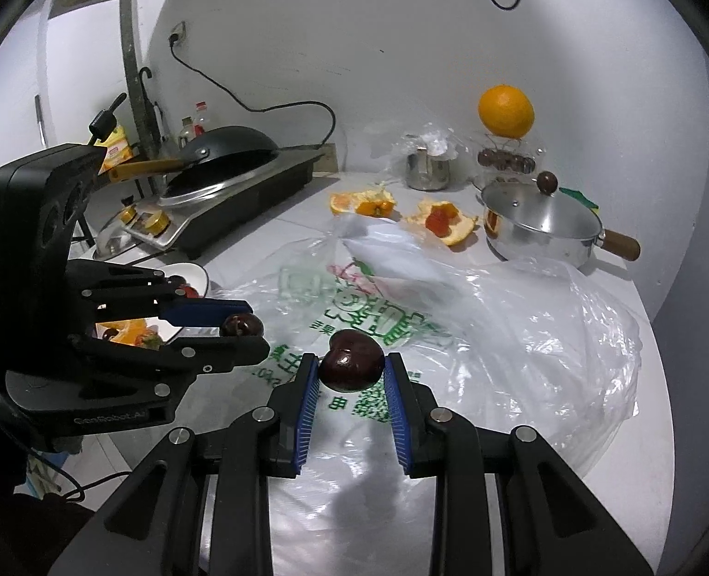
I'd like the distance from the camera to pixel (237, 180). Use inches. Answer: 16.8 in
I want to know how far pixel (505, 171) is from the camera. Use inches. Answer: 15.3 in
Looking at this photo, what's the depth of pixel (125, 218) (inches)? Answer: 17.2 in
